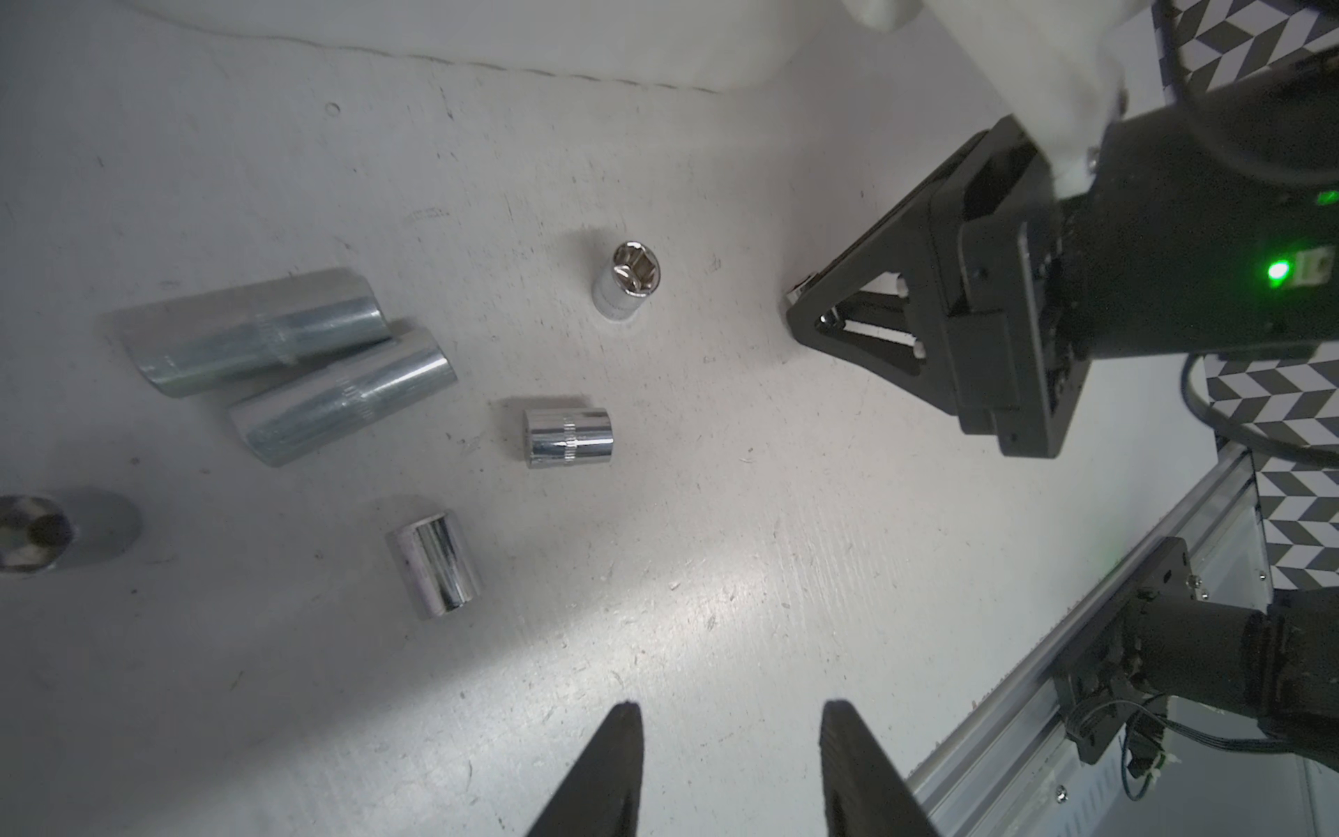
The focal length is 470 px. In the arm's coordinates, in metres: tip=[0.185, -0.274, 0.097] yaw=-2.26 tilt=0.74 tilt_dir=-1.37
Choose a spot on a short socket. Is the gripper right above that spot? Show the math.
Short socket: at (630, 277)
Spot straight below the gripper: (590, 614)
Offset right in the picture ≈ 0.004 m
Offset up in the picture ≈ 0.104 m
Picture right, in the arm's axes = (cos(yaw), sin(yaw)) = (cos(-2.26), sin(-2.26)) = (-0.636, -0.772)
Picture up, in the arm's axes = (-sin(yaw), cos(yaw)) = (0.772, -0.636)
Move = offset right · picture right + offset up · picture up = 0.004 · (-0.636, -0.772) + 0.104 · (0.772, -0.636) = (0.078, -0.069) m
Target = tip + move = (0.185, -0.274) + (0.078, -0.069) = (0.263, -0.343) m
Distance to move = √(0.078² + (-0.069)²) = 0.104 m
Lined up (within 0.02 m)? 0.104 ≥ 0.02, so no
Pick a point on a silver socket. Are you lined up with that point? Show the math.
Silver socket: at (569, 437)
Spot straight below the gripper: (590, 614)
Offset right in the picture ≈ -0.012 m
Offset up in the picture ≈ 0.056 m
Picture right, in the arm's axes = (cos(yaw), sin(yaw)) = (cos(-2.26), sin(-2.26)) = (-0.636, -0.772)
Picture up, in the arm's axes = (-sin(yaw), cos(yaw)) = (0.772, -0.636)
Move = offset right · picture right + offset up · picture up = -0.012 · (-0.636, -0.772) + 0.056 · (0.772, -0.636) = (0.051, -0.026) m
Target = tip + move = (0.185, -0.274) + (0.051, -0.026) = (0.236, -0.300) m
Distance to move = √(0.051² + (-0.026)²) = 0.057 m
Lined up (within 0.02 m)? 0.057 ≥ 0.02, so no
